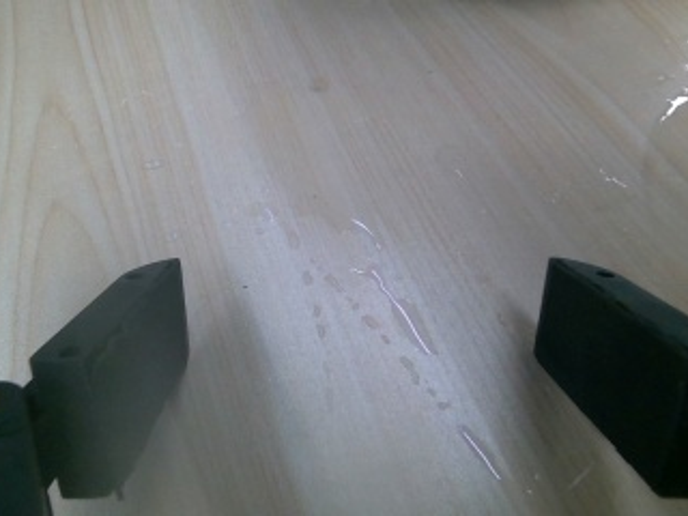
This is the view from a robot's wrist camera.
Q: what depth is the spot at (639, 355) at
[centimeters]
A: 7.1cm
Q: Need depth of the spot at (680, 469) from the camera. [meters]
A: 0.067m
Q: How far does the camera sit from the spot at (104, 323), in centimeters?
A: 5.9cm
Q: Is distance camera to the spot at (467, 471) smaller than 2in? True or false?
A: False
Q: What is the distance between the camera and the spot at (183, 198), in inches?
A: 4.8in
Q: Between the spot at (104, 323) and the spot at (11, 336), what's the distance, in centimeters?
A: 6.1cm
